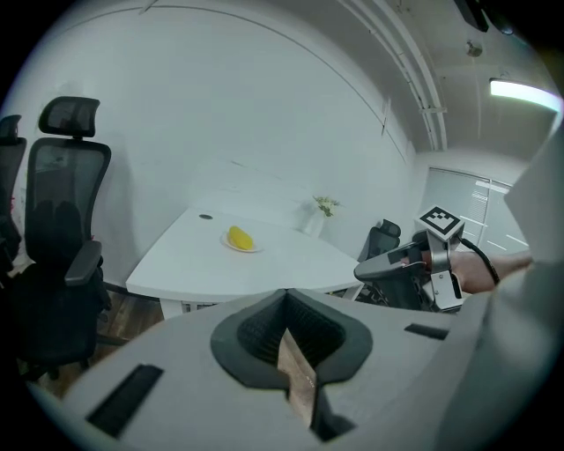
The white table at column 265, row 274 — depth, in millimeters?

~348 mm

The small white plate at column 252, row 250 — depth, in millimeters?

~454 mm

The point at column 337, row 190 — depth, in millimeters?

~1114 mm

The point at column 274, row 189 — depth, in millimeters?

~877 mm

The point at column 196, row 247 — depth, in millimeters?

~350 mm

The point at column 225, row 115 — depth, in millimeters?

~605 mm

